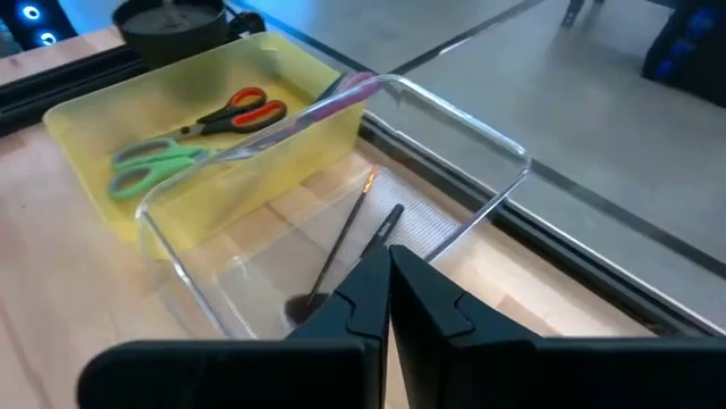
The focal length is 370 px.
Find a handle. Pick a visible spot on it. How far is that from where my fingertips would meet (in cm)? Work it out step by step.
Where the fingertips would meet: pixel (397, 265), depth ≈ 10.9 cm
Handle: pixel (251, 120), depth ≈ 42.5 cm
Ahead = object depth - fingertip depth = 42.5 - 10.9 = 31.6 cm
Right of the fingertips ≈ -13.8 cm
Down from the fingertips ≈ -11.2 cm
Total distance = √(ahead² + right² + down²) = √(31.6² + (-13.8)² + (-11.2)²) = 36.3 cm
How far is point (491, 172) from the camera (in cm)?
32.7
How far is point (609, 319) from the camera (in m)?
0.298
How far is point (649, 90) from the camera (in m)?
2.177
